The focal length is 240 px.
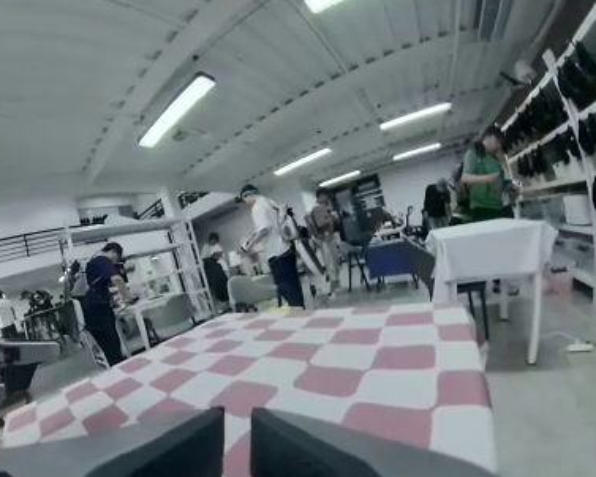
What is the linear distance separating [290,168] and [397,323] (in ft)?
15.857

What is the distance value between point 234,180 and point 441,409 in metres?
5.762

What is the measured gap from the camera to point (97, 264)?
1.751m

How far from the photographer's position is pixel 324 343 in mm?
398

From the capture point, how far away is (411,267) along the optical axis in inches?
121.31

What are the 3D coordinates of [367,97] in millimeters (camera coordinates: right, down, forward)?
(1178, -2282, 3789)

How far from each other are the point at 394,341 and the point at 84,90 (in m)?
2.950

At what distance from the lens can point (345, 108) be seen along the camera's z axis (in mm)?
4008

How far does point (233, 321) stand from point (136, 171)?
162.80 inches

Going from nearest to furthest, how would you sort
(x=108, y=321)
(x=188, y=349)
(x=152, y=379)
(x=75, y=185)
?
1. (x=152, y=379)
2. (x=188, y=349)
3. (x=108, y=321)
4. (x=75, y=185)

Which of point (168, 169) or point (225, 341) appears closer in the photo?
point (225, 341)

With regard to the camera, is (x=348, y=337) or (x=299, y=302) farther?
(x=299, y=302)

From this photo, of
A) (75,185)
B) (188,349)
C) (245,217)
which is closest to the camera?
(188,349)

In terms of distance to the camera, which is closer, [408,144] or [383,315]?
[383,315]

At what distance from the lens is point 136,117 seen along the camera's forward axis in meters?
2.086

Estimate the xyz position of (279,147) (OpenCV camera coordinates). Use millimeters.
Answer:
(-330, -1833, 4813)

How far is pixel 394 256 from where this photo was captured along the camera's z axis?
10.445 feet

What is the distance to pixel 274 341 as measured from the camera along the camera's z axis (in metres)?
0.444

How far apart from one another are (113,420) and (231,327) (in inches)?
15.76

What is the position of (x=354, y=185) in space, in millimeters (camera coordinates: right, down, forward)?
(1420, -1321, 6135)

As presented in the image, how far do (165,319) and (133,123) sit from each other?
2338 mm

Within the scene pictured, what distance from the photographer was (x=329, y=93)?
340.5 centimetres

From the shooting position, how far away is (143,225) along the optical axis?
10.437ft
